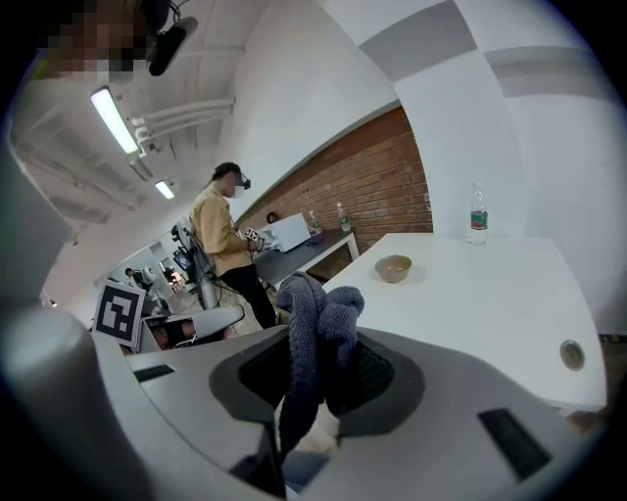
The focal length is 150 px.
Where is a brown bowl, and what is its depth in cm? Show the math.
Position in the image: (393, 268)
Endpoints: (375, 269), (409, 269)
Size in pixels = 409 - 375 = 34 px
Physical size ≈ 10.5 cm
Distance from the camera = focal length * physical size / size in pixels = 150 * 10.5 / 34 = 46.3 cm
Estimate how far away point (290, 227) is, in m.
1.19
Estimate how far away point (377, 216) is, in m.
0.96
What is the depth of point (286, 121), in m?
0.94
